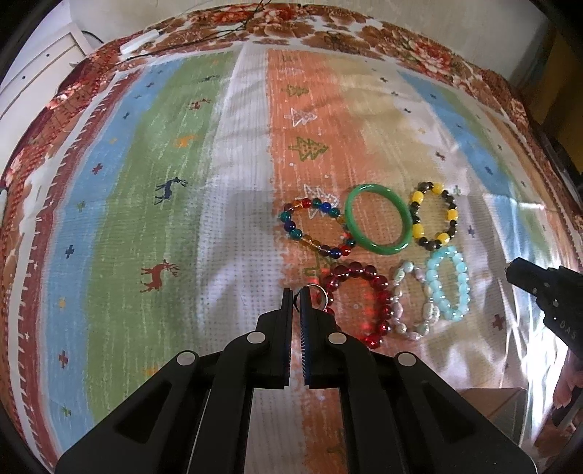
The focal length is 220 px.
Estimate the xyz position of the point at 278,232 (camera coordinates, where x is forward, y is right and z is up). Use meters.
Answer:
(0.185, -0.014, 0.007)

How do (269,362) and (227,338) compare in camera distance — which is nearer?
(269,362)

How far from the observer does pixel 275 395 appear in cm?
12.9

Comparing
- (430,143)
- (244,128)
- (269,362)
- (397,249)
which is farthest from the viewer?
(430,143)

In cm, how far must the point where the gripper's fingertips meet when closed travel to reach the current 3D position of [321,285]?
4.5

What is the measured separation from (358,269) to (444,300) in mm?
97

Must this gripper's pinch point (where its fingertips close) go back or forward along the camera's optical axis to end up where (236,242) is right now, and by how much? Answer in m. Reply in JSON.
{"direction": "forward", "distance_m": 0.045}

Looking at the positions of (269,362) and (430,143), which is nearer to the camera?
(269,362)

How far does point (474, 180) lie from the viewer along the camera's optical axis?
24.8cm

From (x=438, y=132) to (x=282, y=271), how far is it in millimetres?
344

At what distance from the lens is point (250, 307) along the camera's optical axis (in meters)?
0.156

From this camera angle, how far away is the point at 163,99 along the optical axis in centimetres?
25.6

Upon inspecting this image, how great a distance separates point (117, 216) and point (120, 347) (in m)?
0.124

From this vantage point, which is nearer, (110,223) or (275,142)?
(110,223)

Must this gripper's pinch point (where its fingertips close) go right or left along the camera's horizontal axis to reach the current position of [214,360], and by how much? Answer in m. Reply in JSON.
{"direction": "left", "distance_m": 0.027}

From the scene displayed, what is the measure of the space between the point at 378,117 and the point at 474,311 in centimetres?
28.1

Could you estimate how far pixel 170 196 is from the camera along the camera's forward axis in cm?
18.5

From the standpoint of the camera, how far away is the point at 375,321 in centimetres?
16.4

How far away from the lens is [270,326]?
8.2 centimetres

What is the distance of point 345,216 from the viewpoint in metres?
0.196

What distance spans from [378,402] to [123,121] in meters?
0.409

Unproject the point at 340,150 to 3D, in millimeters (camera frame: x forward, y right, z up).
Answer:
(236, 51, 102)

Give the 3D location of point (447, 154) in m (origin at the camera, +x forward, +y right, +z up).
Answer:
(0.262, 0.229, 0.129)

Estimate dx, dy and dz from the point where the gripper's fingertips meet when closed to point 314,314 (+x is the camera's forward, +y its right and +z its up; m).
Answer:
(-0.040, 0.008, 0.004)

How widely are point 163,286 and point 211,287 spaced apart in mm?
42

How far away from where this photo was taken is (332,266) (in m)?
0.180

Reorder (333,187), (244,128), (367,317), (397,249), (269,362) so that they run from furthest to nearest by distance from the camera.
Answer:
(244,128), (333,187), (397,249), (367,317), (269,362)
